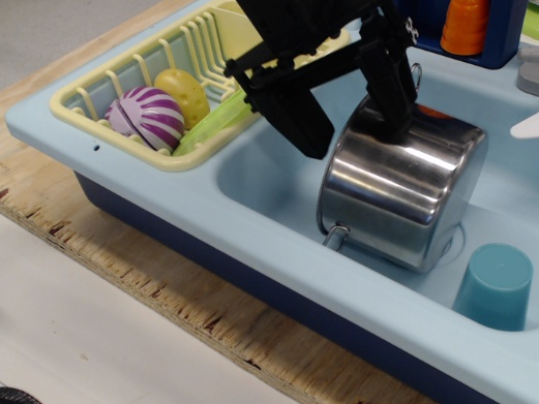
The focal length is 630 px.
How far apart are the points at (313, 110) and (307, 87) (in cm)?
2.8
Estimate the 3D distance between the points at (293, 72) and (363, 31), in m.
0.049
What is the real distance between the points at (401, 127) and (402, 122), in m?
0.004
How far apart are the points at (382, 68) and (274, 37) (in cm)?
5.4
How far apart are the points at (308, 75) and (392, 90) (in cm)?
4.6
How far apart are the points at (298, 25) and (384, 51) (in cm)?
4.2
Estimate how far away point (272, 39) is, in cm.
30.5
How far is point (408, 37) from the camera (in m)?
0.294
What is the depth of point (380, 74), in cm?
30.1
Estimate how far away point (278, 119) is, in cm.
33.7
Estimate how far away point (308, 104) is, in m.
0.352
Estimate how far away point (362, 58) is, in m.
0.297
